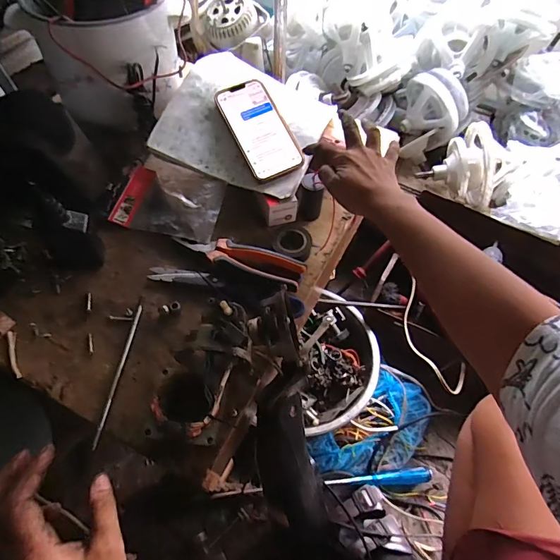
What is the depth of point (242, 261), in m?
0.531
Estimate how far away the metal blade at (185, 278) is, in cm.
52.8
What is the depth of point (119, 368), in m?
0.453
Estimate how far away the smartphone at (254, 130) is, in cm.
58.4
